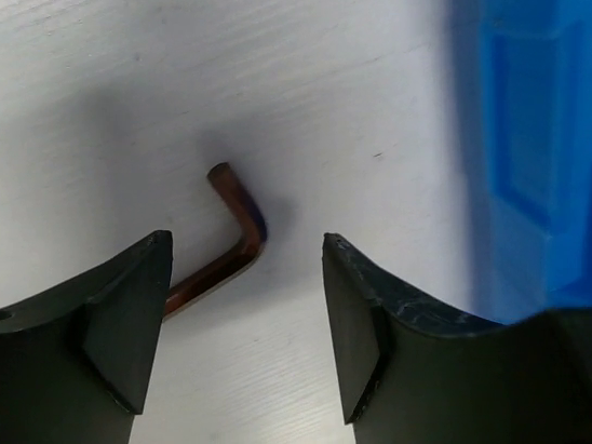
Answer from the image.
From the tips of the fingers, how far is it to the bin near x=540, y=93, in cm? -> 10.3 centimetres from the fingertips.
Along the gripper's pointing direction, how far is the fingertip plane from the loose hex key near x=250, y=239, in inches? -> About 0.6 inches along the axis.
